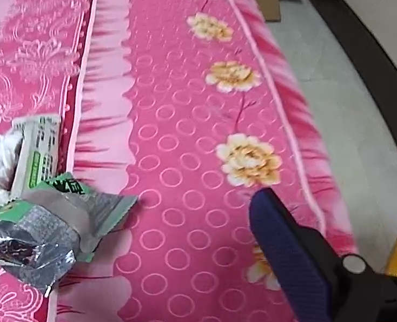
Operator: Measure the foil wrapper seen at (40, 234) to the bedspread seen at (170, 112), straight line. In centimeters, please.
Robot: 15.0 cm
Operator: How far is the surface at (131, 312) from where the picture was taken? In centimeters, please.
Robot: 17.5 cm
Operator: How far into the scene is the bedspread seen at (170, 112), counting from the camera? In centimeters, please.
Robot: 26.8 cm
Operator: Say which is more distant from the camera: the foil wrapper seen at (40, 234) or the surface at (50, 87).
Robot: the surface at (50, 87)
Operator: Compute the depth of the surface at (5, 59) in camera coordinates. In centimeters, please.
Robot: 30.8 cm
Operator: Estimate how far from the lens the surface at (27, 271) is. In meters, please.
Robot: 0.154 m
